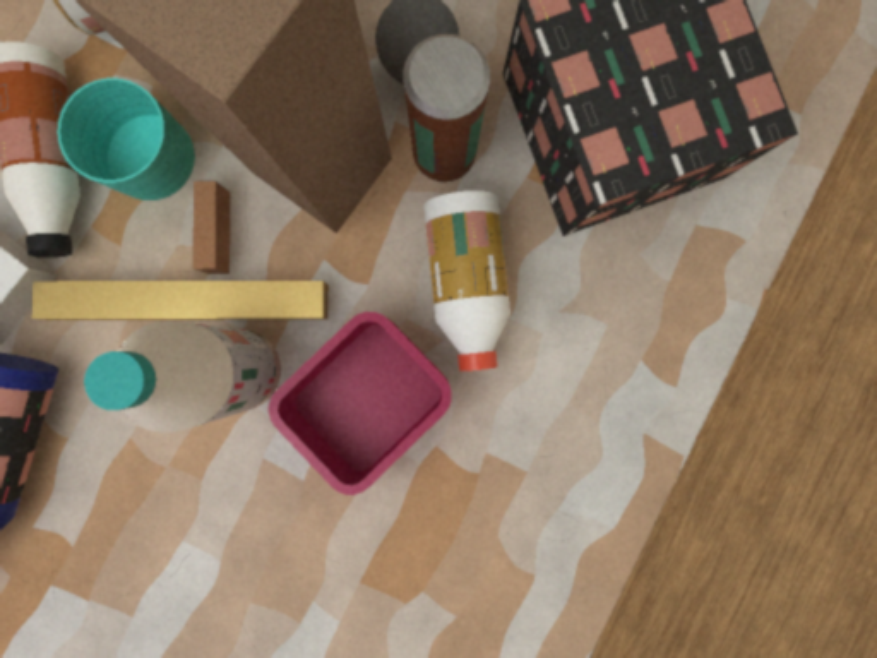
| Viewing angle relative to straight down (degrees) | 3° |
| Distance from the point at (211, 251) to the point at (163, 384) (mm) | 162 mm |
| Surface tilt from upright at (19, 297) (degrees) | 0° |
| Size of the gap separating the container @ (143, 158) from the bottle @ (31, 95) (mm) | 14 mm |
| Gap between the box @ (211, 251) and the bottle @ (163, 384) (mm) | 47 mm |
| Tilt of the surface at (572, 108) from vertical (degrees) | 89° |
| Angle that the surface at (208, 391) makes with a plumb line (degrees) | 29° |
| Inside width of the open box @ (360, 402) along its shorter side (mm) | 83 mm |
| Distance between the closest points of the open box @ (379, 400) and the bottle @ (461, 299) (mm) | 12 mm |
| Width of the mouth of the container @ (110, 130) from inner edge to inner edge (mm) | 75 mm |
